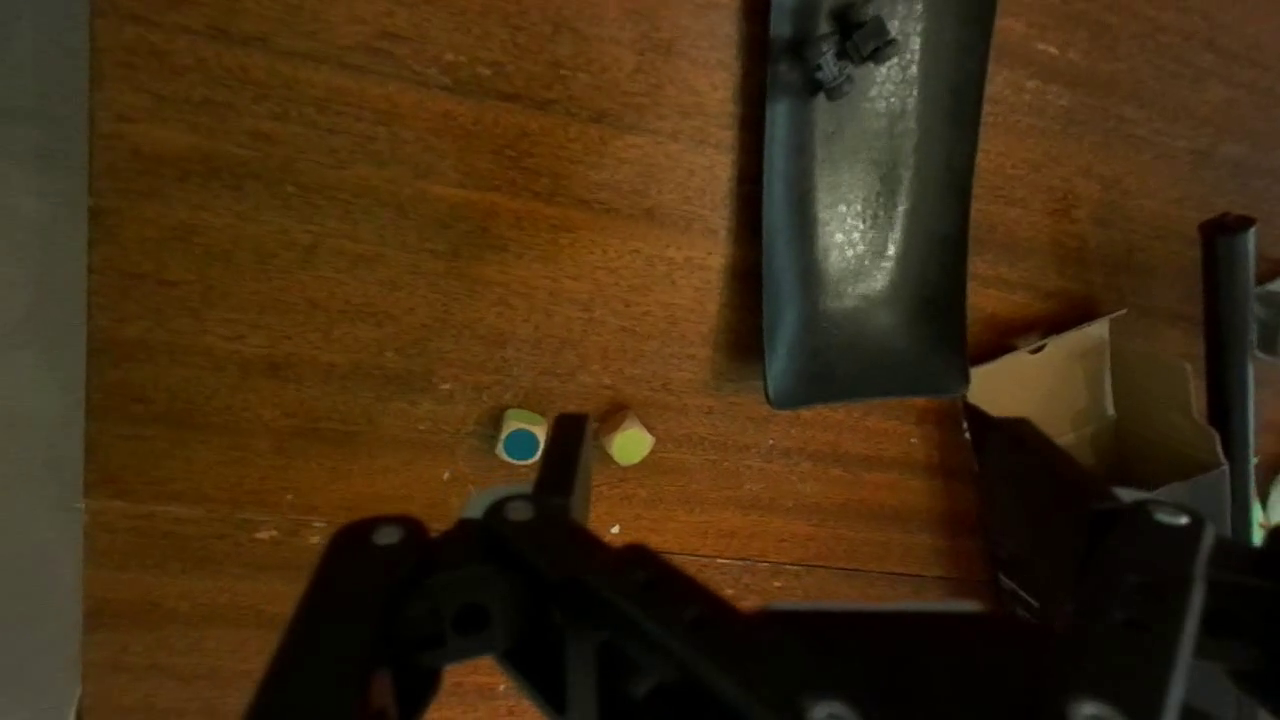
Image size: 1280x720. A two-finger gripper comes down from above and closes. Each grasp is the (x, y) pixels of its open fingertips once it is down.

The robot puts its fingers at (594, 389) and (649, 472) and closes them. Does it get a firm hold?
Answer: Yes

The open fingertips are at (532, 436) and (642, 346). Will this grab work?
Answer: No

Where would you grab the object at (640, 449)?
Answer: [[589, 458], [659, 405]]

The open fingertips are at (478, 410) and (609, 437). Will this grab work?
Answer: No

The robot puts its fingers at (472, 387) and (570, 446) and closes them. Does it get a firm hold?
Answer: Yes

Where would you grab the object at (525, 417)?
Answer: [[475, 418], [553, 438]]

